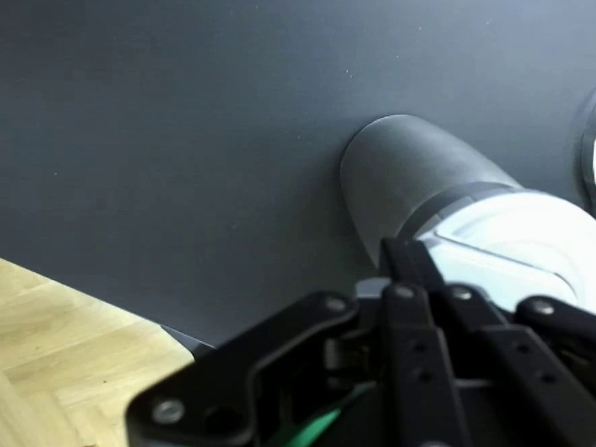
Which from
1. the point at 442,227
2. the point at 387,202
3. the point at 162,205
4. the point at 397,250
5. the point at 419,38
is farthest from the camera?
the point at 162,205

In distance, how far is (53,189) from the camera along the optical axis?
1.369 feet

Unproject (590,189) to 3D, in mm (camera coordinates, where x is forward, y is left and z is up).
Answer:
(408, -246, 29)

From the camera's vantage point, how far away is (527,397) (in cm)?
8.3

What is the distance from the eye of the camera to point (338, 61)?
38.4 centimetres

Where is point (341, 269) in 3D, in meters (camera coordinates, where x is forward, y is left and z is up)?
(0.442, -0.038, -0.041)

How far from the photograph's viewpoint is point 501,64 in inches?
15.10

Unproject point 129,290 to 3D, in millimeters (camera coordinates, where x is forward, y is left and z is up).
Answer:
(449, 149, -60)

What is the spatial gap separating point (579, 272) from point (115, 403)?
1442mm

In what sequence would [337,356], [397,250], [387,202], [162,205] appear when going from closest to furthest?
[337,356] < [397,250] < [387,202] < [162,205]

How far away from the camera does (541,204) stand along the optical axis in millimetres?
174

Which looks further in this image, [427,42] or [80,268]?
[80,268]

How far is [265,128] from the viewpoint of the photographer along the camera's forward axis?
0.401 m

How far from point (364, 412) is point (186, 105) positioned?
1.136 feet

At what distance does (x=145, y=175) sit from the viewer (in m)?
0.413

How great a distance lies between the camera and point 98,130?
15.80 inches

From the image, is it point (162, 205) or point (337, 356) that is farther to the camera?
point (162, 205)

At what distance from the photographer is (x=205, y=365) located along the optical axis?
98mm

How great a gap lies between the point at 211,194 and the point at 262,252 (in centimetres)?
6.8

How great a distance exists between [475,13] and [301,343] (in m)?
0.351

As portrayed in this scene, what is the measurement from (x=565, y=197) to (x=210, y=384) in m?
0.412

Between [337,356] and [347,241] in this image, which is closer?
[337,356]

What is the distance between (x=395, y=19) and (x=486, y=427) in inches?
13.70
